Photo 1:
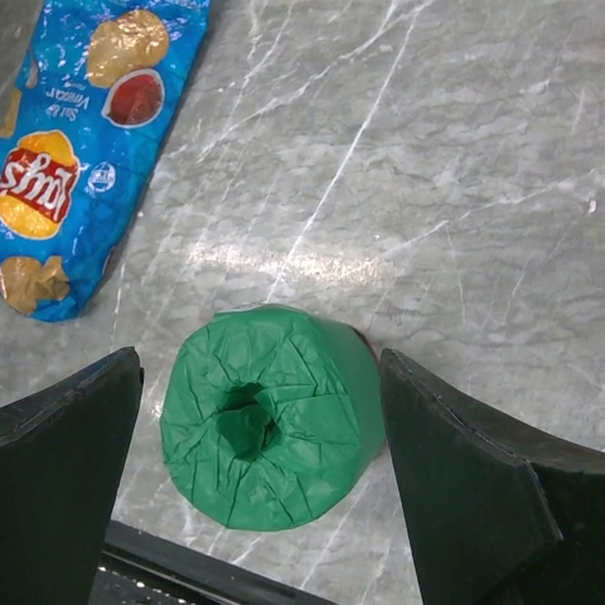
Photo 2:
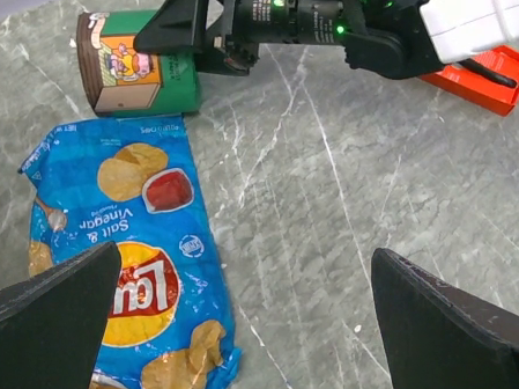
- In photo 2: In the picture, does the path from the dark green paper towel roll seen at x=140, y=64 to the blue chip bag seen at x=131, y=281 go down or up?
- Down.
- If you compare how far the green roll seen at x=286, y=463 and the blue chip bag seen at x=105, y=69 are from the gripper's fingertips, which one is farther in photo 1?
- The blue chip bag.
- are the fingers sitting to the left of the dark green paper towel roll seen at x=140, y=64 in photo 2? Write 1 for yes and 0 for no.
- 0
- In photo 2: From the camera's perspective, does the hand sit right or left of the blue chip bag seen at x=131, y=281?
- Right.
